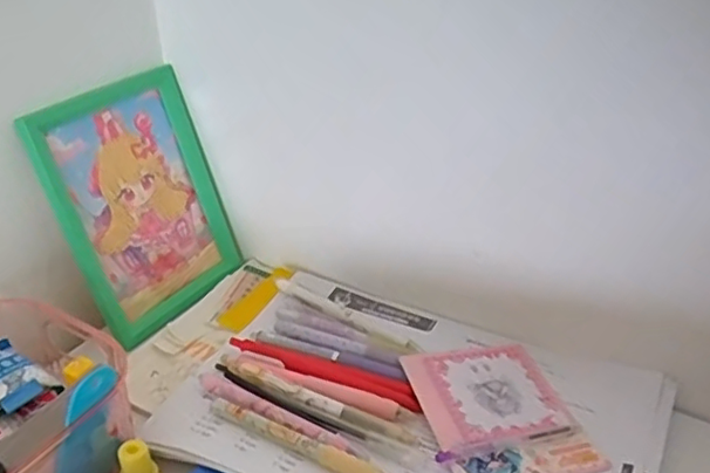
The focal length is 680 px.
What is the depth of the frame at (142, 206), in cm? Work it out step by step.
Opposite edges: (86, 92), (186, 310)
Real span ≈ 18.8 cm
Span in the image = √((186 − 86)² + (310 − 92)²) = 240 px
Depth = focal length × real span / span in the image = 680 × 18.8 / 240 = 53.3 cm
